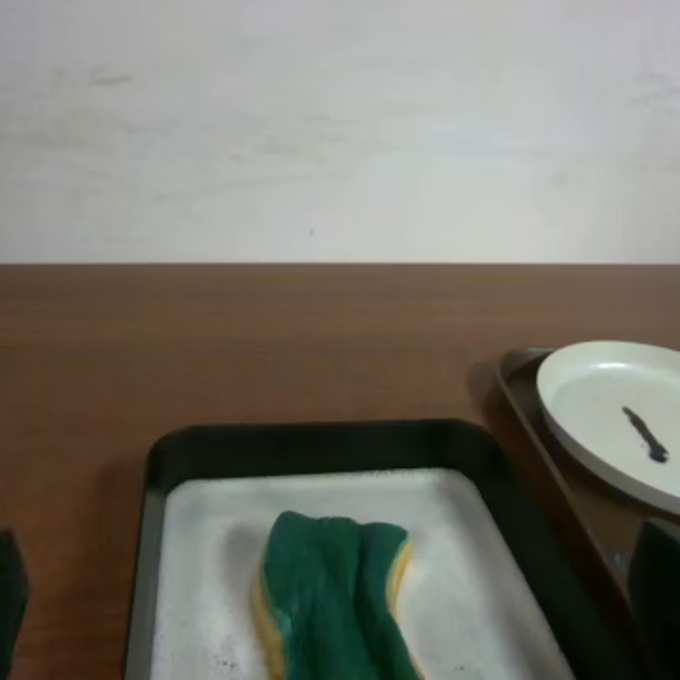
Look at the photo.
Vertical direction in the photo, the green-yellow sponge at (323, 594) to the tray at (227, 452): up.
To be in the horizontal centre of the wrist-camera image, the tray at (227, 452) would need to be nudged to the right.
